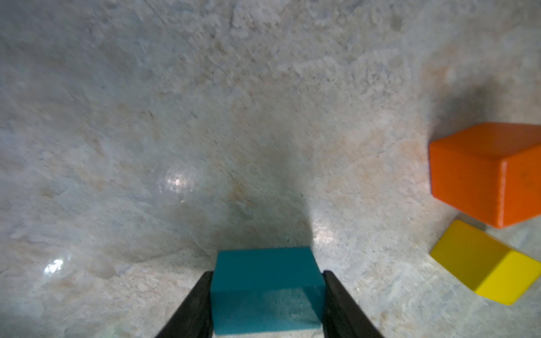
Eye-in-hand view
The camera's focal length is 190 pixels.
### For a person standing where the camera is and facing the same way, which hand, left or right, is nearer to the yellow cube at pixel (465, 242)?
right

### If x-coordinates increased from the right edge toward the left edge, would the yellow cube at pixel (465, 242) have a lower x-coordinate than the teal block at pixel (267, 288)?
yes

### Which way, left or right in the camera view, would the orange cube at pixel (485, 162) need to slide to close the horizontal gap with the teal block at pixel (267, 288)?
left

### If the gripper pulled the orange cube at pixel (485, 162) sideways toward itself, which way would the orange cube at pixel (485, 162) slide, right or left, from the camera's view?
left

